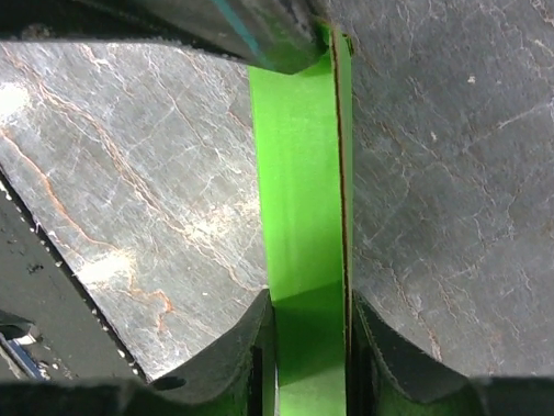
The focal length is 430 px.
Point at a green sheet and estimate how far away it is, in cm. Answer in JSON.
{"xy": [302, 112], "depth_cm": 9.5}
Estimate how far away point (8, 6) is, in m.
0.062
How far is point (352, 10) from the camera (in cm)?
16.6
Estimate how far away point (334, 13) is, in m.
0.166
